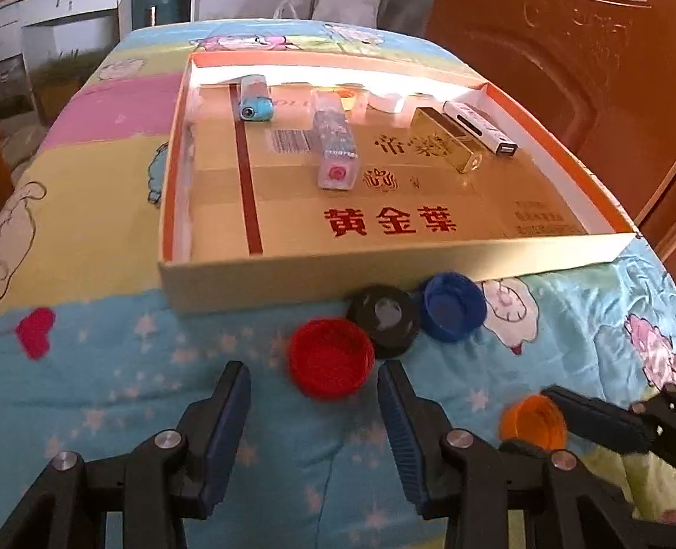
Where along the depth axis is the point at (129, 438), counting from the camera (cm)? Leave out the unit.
9.8
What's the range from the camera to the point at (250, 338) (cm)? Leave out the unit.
13.4
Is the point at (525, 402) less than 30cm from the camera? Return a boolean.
true
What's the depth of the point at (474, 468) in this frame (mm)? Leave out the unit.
68
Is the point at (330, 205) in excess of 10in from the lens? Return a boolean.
false
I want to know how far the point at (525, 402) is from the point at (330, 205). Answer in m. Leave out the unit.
0.134
